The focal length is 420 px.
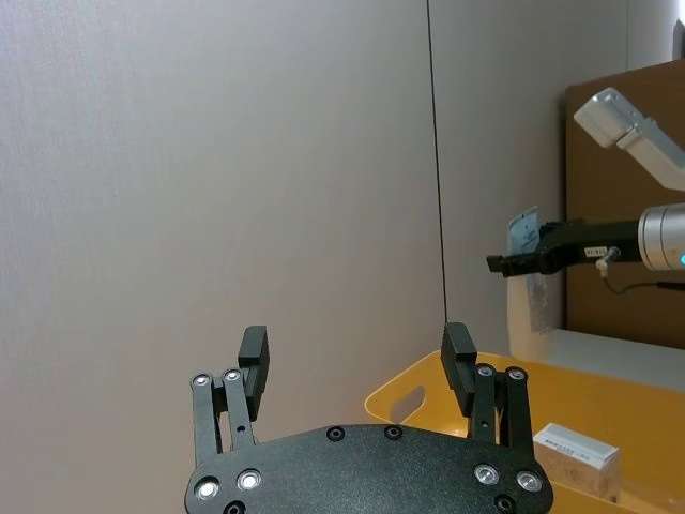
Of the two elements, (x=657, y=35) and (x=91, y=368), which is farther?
(x=657, y=35)

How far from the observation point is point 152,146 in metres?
0.32

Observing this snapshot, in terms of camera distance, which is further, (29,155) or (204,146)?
(204,146)

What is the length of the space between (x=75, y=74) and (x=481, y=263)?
23.04 inches

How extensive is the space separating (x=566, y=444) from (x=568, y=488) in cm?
8.5

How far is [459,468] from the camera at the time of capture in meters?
0.12

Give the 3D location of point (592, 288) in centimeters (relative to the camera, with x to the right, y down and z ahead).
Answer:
(52.3, 6.1, 87.0)

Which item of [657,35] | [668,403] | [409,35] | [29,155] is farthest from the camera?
[657,35]

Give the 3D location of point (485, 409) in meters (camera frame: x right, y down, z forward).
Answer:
(0.051, 0.053, 0.148)

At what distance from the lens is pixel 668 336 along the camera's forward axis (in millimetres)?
786

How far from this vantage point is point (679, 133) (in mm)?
700

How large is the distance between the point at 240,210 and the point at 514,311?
319 mm

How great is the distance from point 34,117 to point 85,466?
0.811 feet

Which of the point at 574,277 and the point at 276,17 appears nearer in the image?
the point at 276,17

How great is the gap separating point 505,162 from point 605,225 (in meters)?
0.34

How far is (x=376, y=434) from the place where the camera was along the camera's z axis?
0.14 metres

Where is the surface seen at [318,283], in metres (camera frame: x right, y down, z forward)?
(-0.024, 0.026, 0.450)

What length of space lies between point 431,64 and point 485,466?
54.2cm

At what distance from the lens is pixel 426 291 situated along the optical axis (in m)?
0.58

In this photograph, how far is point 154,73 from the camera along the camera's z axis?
0.32m

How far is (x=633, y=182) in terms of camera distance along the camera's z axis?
768mm

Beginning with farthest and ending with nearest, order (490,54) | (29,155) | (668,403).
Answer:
1. (490,54)
2. (668,403)
3. (29,155)

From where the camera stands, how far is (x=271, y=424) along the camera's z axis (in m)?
0.42
